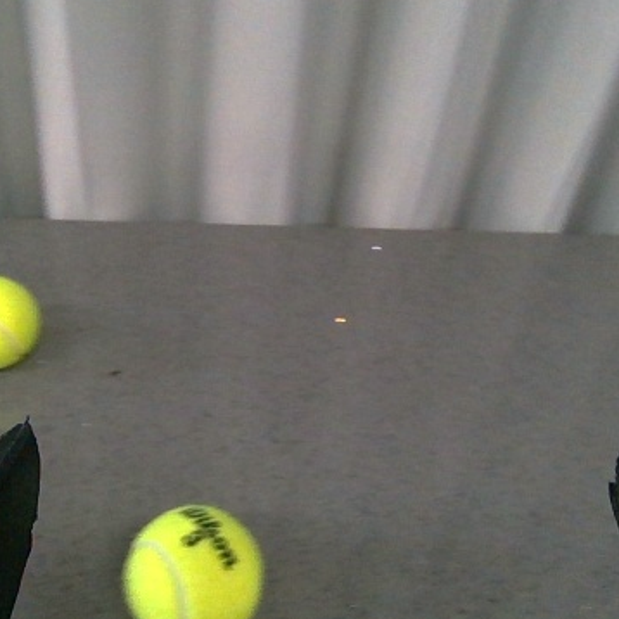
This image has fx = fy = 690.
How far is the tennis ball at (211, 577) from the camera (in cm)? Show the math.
Actual size ~ 6.8 cm
Opposite edges: (123, 577), (261, 577)
Size in pixels = 261 - 123 = 138 px
Depth = focal length * actual size / size in pixels = 690 * 6.8 / 138 = 34.0 cm
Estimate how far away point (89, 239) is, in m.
0.66
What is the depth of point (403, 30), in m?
0.62
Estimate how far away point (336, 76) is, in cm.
65.4
